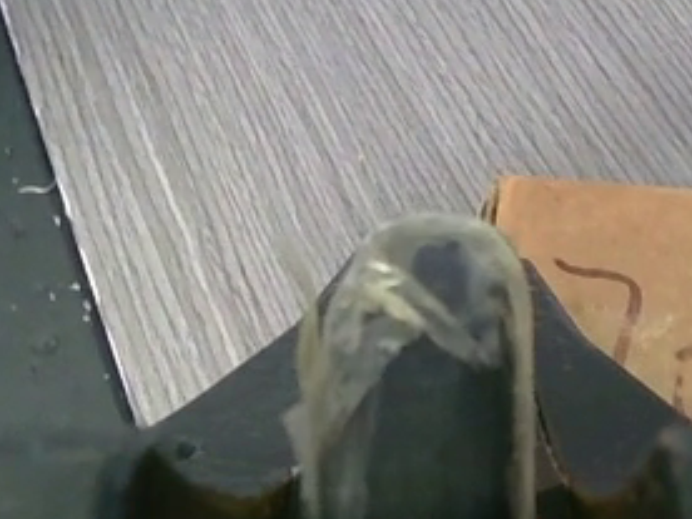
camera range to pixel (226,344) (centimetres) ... 26.8
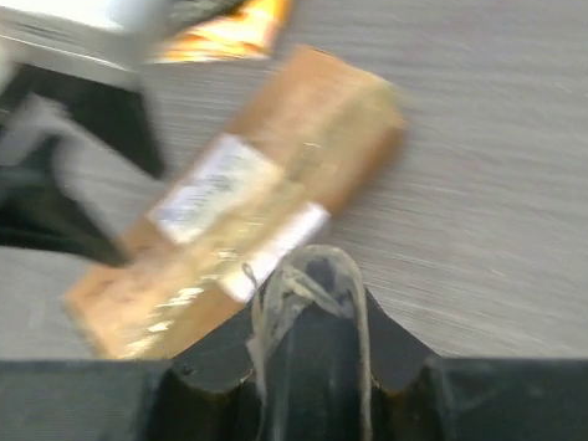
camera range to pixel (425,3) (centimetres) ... 41.4
